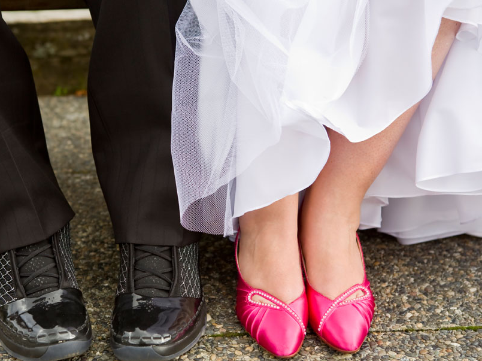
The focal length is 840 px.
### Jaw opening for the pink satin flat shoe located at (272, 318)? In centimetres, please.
I'd put it at 8.4 centimetres.

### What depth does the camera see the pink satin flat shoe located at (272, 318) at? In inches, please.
It's about 39.8 inches away.

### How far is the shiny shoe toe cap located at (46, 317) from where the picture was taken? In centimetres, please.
Approximately 97.4 centimetres.

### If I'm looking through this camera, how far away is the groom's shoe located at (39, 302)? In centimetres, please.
It's 99.6 centimetres away.

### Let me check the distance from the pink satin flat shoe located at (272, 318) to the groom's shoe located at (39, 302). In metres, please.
Approximately 0.278 metres.

